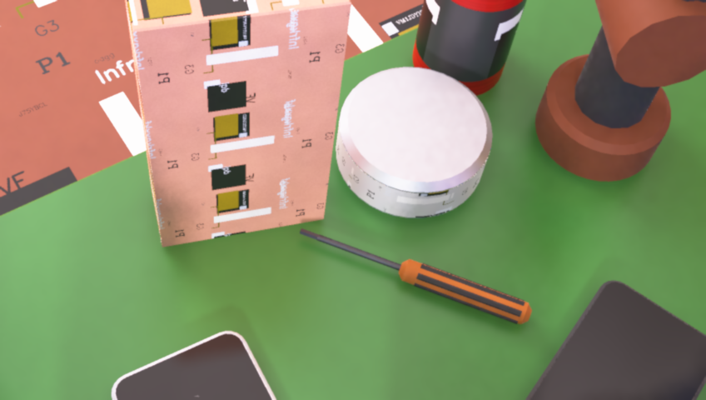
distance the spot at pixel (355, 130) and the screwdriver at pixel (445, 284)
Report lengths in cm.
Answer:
9.7
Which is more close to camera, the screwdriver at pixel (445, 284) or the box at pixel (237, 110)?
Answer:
box
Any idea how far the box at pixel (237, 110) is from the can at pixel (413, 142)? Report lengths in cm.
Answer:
12.7
